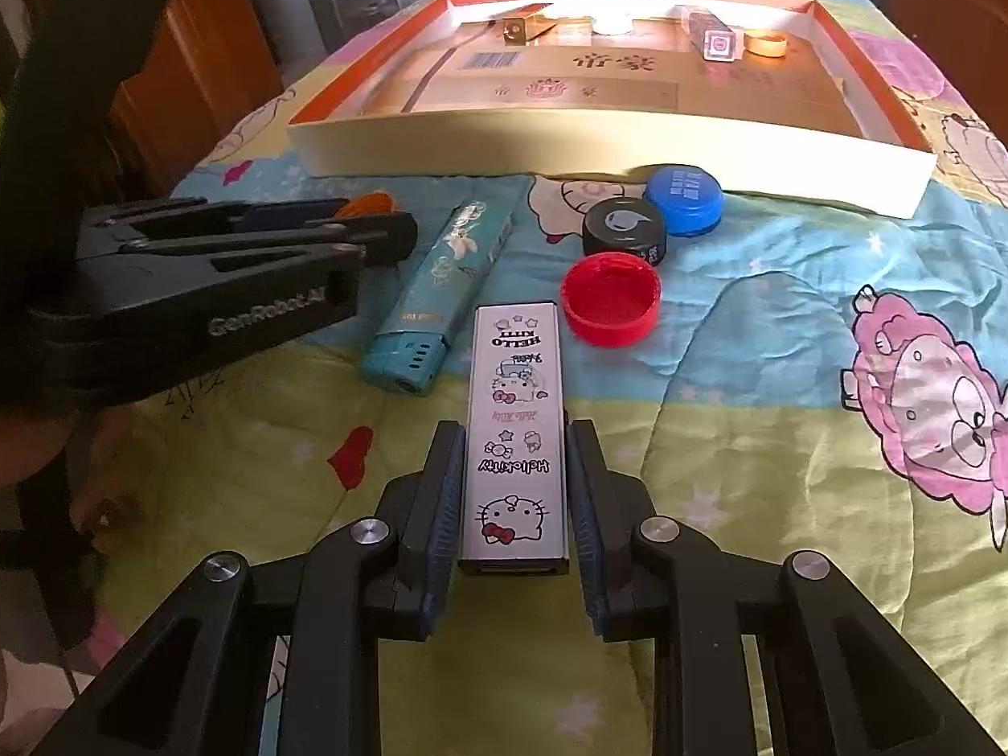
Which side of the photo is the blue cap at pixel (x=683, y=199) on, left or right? right
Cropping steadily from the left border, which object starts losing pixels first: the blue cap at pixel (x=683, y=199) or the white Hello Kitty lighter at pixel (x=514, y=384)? the white Hello Kitty lighter
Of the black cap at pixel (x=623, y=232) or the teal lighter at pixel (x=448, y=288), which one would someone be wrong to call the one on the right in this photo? the teal lighter
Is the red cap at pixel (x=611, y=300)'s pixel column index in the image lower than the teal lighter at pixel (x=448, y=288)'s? no
